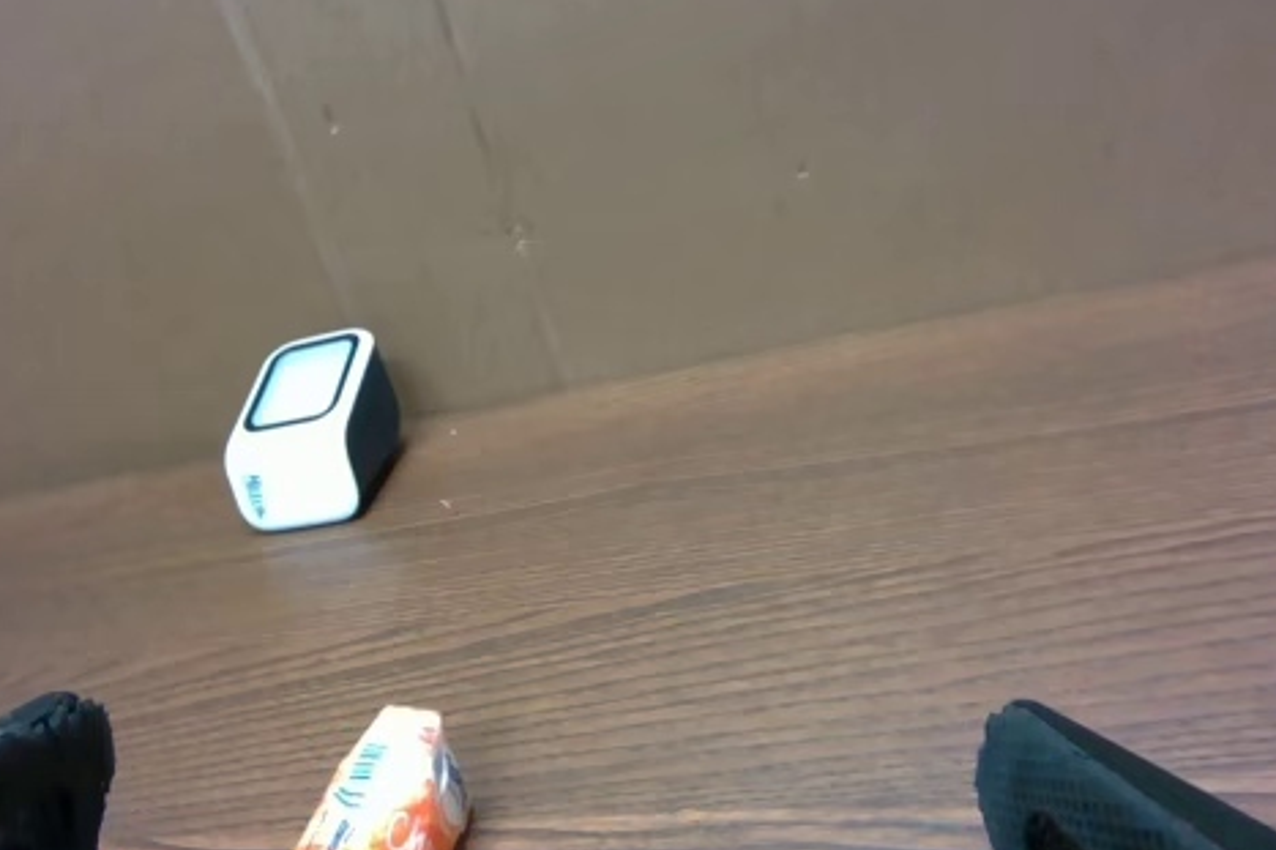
Suppose a robot must pull the orange packet at pixel (x=383, y=832), not push it, so it ends up further off-centre in the image. Which side of the orange packet at pixel (x=383, y=832) should the gripper hold, left or right?
left
If the camera had to face away from the white barcode scanner, which way would it rotate, right or left?
right
If the camera focused exactly on the orange packet at pixel (x=383, y=832), would the white barcode scanner be blurred because it lies in front of the focus or behind the focus?
behind the focus
If the orange packet at pixel (x=383, y=832) slid sideways at a constant speed, which way, left or right, would get it out of the photo sooner?
left
